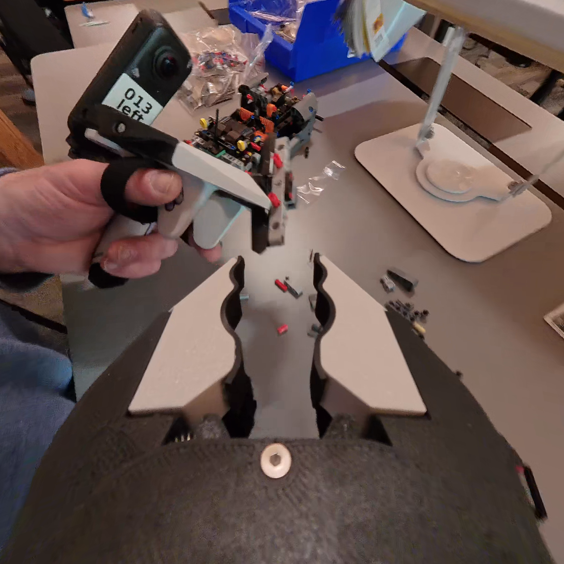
Order point <470, 359> and point <380, 264> by distance to the camera: which is closest?
A. point <380, 264>
B. point <470, 359>
Answer:
B
Point <488, 320> is it farther from camera than point <30, 309>?
A. No
B. Yes
Answer:
A
How far from the camera would you say point <313, 76> is?
A. 22.2 centimeters
B. 46.3 centimeters
Answer:
B
Need depth of point <362, 237> from the camera.
A. 14.9 centimeters
B. 30.4 centimeters
Answer:
B
distance from camera to point <370, 221>?
A. 31.6 centimeters
B. 57.2 centimeters
Answer:
A
Estimate the true distance between point <380, 264> and point <30, 309>.
A. 92.5 centimeters
B. 153.7 centimeters
Answer:
B
